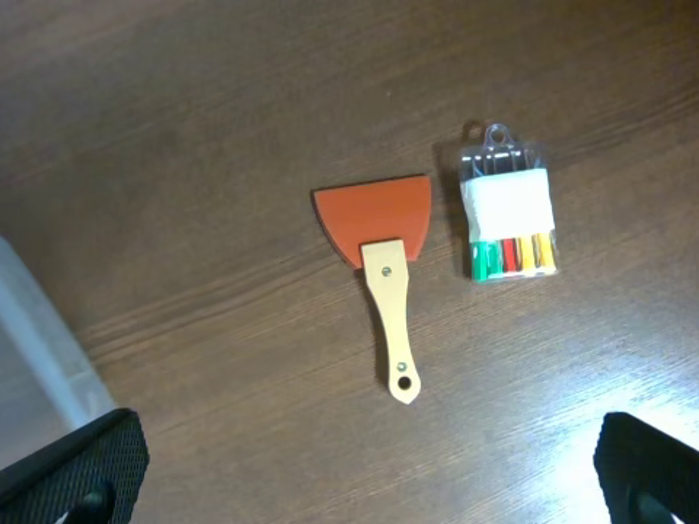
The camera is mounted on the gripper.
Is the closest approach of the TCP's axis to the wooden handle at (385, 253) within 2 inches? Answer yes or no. No.
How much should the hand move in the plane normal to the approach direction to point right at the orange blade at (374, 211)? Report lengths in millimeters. 6 right, 55 down
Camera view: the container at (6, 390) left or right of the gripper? left
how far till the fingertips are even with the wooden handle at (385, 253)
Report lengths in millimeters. 278
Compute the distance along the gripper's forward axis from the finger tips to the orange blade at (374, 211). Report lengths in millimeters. 304
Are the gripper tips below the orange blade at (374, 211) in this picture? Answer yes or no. Yes.
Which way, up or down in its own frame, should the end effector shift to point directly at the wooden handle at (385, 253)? down
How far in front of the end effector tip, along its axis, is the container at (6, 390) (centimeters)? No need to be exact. 23
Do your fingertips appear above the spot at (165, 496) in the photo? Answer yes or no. Yes.
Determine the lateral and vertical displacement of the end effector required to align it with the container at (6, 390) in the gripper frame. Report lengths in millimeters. 297 left, 187 down
